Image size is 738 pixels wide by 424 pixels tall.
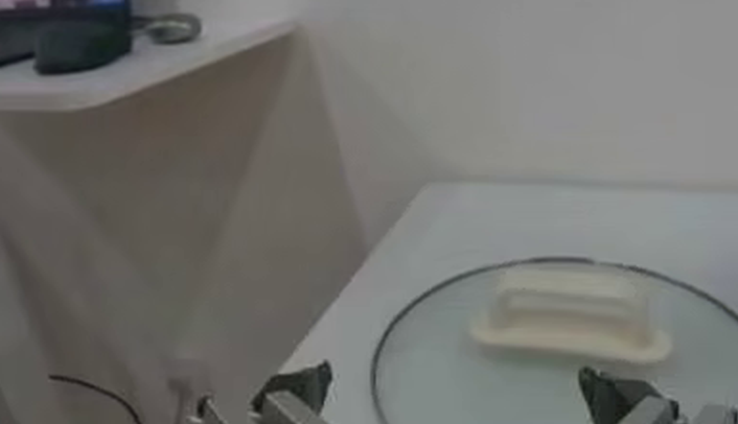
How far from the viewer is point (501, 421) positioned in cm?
40.0

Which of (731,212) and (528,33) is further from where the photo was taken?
(528,33)

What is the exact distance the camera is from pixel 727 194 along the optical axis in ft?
2.108

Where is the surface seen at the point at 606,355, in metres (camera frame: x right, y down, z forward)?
(0.160, 0.096, 0.409)

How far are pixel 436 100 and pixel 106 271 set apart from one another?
672 millimetres

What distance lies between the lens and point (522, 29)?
680 mm

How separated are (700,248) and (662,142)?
0.156m

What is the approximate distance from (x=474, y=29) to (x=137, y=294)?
72.9 cm

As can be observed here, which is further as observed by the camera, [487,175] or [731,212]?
[487,175]

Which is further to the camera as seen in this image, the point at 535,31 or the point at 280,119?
the point at 280,119

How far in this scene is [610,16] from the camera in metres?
0.639

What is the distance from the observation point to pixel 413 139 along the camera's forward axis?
0.783 meters

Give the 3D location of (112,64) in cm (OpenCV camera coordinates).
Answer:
(-23.1, -13.3, 60.1)

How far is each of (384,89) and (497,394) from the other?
449mm

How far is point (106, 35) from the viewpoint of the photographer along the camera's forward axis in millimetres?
599

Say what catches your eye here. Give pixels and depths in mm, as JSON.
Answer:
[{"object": "lid", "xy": [719, 371], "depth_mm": 405}]

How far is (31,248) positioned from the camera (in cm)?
115.8

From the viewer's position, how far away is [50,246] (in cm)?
113.5
